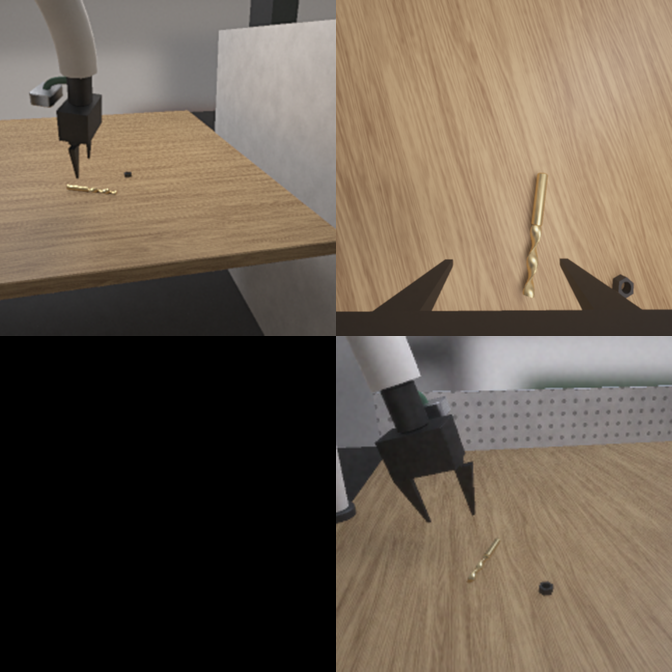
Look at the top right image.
I want the depth gap: how far behind the spot at (634,167) is the spot at (663,31)? No need to be exact.
I'd say 5 centimetres.
Does the gap between the lens and the spot at (591,11) exceed 10 centimetres? Write 1 for yes and 0 for no.
1
What is the distance between the camera and the nut at (626,287)? No need to be exact.
24 centimetres or so.
depth from camera for the spot at (465,288)
No need to be exact.
Roughly 21 centimetres from the viewpoint.
